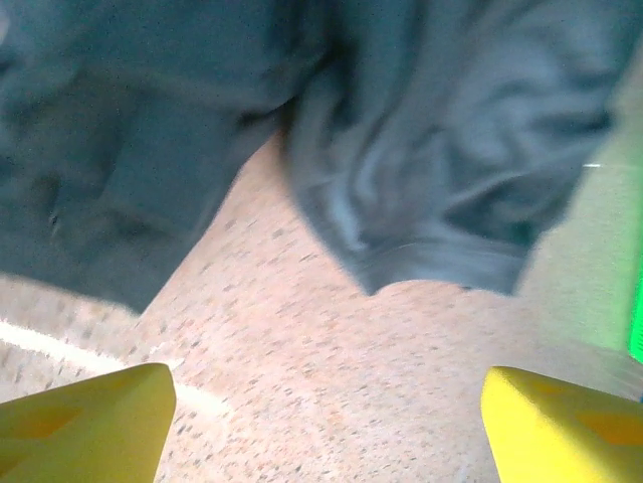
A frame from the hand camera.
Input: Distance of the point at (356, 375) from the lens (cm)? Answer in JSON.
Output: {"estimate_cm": 28.0}
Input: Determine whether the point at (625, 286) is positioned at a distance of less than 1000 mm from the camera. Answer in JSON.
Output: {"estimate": true}
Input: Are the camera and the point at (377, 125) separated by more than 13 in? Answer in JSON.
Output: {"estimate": false}
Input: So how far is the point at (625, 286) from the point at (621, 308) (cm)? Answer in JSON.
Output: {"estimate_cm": 3.1}
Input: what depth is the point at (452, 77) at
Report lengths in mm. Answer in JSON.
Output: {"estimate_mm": 233}
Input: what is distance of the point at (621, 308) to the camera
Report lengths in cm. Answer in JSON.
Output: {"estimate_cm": 49.2}
